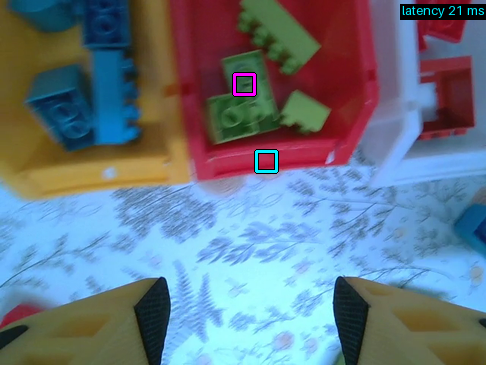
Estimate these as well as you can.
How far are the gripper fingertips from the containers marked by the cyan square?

Something like 13.5 cm.

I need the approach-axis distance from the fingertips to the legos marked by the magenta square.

17.6 cm forward.

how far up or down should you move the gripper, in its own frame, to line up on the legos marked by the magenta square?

A correction of 4.0 cm up.

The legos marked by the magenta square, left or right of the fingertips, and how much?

Just about 0.3 cm left.

